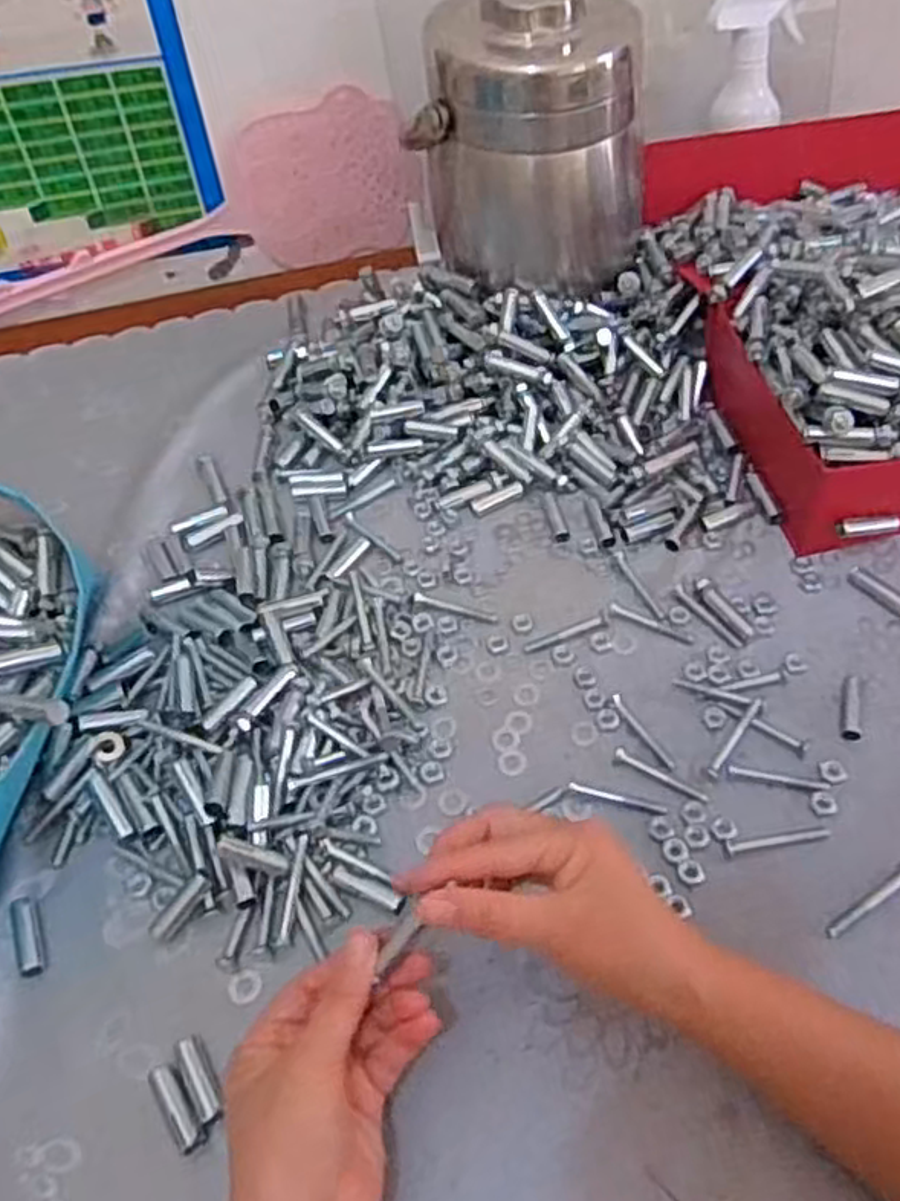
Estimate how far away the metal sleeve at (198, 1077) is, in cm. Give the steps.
Endpoints: (183, 1038), (214, 1126)
Physical span: about 4.3 cm
Apparent span = sqrt((214 - 183)^2 + (1126 - 1038)^2) = 93 px
Focal length: about 950 px
Distance from the camera = focal length * physical span / apparent span = 950 * 4.3 / 93 = 43.9 cm
